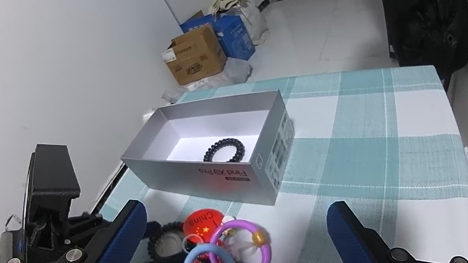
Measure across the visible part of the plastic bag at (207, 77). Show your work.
True size ≈ 47.6 cm
Opposite edges: (164, 91), (250, 65)
Size in pixels = √((250 − 164)² + (91 − 65)²) = 90 px
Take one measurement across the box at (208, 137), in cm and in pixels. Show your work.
True size ≈ 11.3 cm
Opposite edges: (201, 196), (213, 98)
Size in pixels = √((213 − 201)² + (196 − 98)²) = 99 px
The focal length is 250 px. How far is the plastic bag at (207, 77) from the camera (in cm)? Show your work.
Distance = focal length × true size ÷ size in pixels = 250 × 47.6 ÷ 90 = 132.2 cm
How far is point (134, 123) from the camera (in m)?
1.118
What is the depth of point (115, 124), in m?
1.028
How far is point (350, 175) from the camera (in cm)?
20.2
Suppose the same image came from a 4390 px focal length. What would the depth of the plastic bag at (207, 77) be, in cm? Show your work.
Distance = focal length × true size ÷ size in pixels = 4390 × 47.6 ÷ 90 = 2321.8 cm
